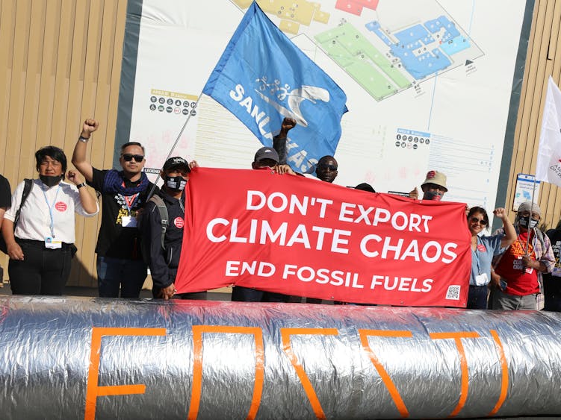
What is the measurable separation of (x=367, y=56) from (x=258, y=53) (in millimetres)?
3568

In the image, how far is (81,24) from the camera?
692cm

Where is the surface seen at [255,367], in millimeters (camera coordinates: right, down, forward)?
(-153, 946, 3438)

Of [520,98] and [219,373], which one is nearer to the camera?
[219,373]

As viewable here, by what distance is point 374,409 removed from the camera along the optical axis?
3.69 meters

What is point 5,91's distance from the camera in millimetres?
6678

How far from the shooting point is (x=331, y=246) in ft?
14.3

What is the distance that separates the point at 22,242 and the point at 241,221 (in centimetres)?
166

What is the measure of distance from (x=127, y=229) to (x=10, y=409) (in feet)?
5.19

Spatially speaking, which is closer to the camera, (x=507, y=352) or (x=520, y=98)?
(x=507, y=352)

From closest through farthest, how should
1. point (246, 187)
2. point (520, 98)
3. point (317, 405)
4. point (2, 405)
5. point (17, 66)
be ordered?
point (2, 405) < point (317, 405) < point (246, 187) < point (17, 66) < point (520, 98)

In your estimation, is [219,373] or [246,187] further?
[246,187]

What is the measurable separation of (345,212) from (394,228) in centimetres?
45

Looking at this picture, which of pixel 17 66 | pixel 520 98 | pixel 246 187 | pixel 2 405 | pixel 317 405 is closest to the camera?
pixel 2 405

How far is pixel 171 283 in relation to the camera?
157 inches

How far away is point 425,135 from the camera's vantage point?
26.9ft

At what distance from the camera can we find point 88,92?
6.96 metres

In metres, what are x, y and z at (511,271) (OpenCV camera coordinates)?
(2.16, 0.58, 5.35)

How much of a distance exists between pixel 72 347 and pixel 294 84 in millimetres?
2779

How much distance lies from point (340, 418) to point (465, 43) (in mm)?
6374

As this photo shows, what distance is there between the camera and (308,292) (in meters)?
4.30

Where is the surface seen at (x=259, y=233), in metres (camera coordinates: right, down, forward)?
(-0.15, 0.17, 4.18)

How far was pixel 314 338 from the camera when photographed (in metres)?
3.65
